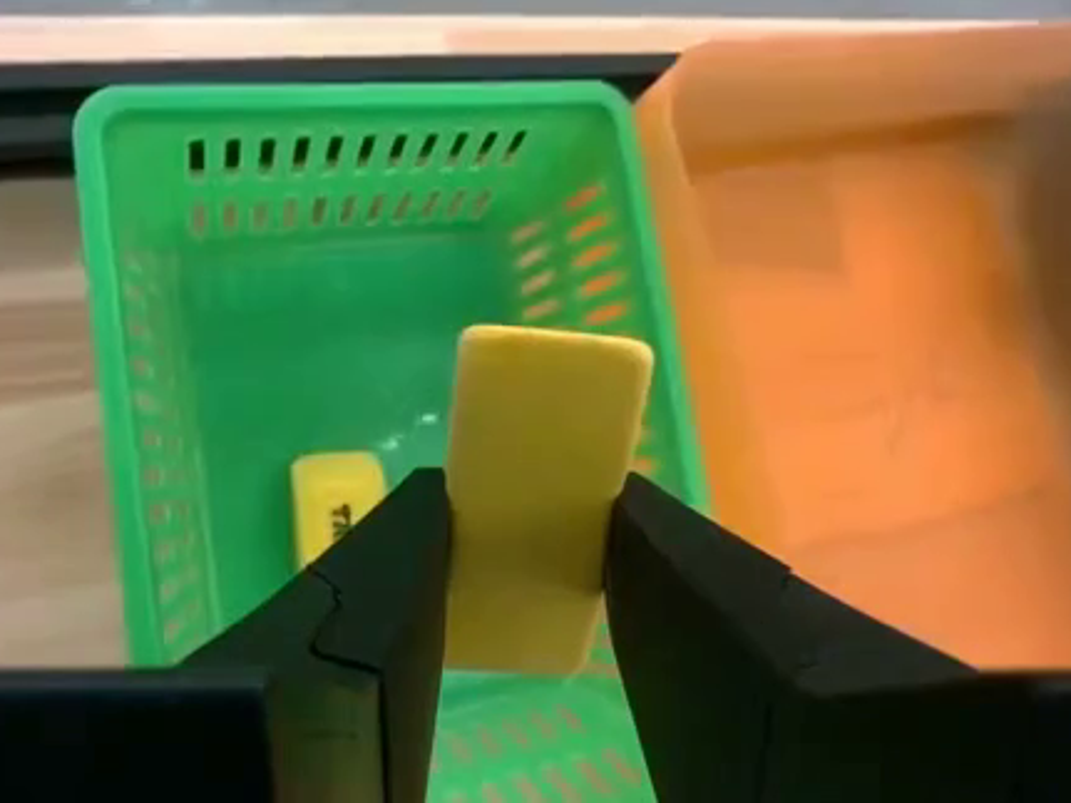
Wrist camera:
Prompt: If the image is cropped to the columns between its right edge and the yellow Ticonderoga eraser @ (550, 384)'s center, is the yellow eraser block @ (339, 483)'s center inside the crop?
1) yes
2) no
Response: 2

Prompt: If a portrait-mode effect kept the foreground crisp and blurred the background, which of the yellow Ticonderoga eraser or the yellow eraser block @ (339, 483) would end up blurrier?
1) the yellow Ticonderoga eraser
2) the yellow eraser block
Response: 2

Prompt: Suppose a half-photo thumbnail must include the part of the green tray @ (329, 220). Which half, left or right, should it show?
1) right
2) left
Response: 2

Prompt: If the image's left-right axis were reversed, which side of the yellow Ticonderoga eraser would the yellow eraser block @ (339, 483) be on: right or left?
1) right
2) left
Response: 1

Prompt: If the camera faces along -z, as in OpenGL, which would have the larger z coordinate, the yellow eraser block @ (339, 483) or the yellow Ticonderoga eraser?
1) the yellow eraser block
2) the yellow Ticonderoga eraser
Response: 2

